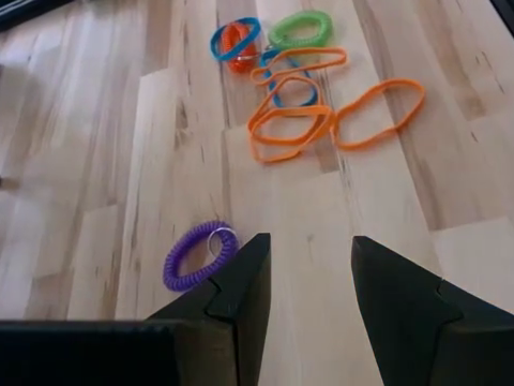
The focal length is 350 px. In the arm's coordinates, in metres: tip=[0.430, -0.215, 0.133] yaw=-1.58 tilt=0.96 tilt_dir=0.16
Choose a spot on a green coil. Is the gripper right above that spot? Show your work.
Green coil: pixel (307, 17)
Going straight down, the gripper lands at: (345, 331)
Gap right in the picture ≈ -0.001 m
Gap up in the picture ≈ 0.256 m
Picture right, in the arm's axes = (cos(yaw), sin(yaw)) = (cos(-1.58), sin(-1.58)) = (-0.009, -1.000)
Picture up, in the arm's axes = (-sin(yaw), cos(yaw)) = (1.000, -0.009)
Move = gap right × picture right + gap up × picture up = -0.001 × (-0.009, -1.000) + 0.256 × (1.000, -0.009) = (0.256, -0.001) m
Target = tip + move = (0.430, -0.215) + (0.256, -0.001) = (0.686, -0.216) m
Distance to move = √(0.256² + (-0.001)²) = 0.256 m
Lined up (within 0.02 m)? 0.256 ≥ 0.02, so no
